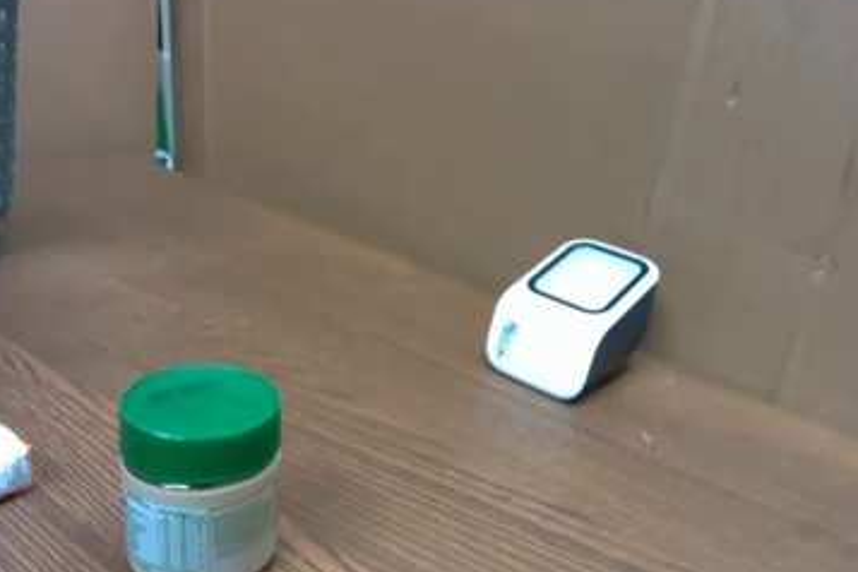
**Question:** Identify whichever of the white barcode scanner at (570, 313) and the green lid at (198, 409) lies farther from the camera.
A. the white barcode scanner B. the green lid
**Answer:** A. the white barcode scanner

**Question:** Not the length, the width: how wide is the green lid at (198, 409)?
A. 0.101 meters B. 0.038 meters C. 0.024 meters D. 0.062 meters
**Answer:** D. 0.062 meters

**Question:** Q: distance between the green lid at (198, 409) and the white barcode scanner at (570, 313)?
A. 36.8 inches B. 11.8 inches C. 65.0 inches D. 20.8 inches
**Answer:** B. 11.8 inches

